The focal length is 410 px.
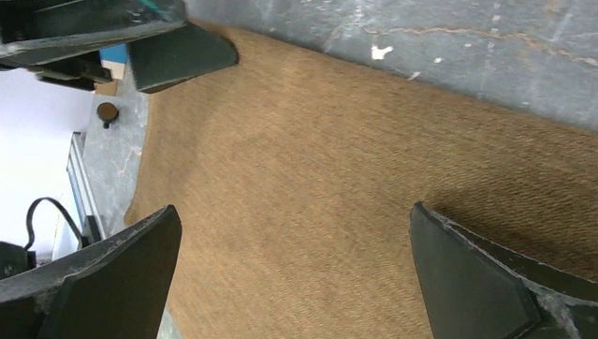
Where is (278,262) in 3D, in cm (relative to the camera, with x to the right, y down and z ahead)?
(-1.2, 5.3, 22.9)

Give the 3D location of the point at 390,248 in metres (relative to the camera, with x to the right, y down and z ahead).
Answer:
(0.039, 0.033, 0.170)

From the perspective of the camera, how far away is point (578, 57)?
12.1cm

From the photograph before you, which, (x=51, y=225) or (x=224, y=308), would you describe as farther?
(x=51, y=225)

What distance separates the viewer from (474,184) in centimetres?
14.4

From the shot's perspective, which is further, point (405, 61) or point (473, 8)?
point (405, 61)

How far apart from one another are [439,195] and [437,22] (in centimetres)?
6.8

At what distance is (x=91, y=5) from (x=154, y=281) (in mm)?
133

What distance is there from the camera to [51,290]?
2.93 inches

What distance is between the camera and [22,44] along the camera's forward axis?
6.78 inches

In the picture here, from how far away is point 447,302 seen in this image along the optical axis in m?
0.113

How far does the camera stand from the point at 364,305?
18.0 cm

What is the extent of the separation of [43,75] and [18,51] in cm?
4.7

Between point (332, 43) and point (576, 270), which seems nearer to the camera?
point (576, 270)

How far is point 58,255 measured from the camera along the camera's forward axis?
754mm

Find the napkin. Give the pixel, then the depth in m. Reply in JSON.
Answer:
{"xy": [353, 224], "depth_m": 0.187}

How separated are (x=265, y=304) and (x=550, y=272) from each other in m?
0.177

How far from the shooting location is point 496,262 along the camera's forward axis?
0.091 metres
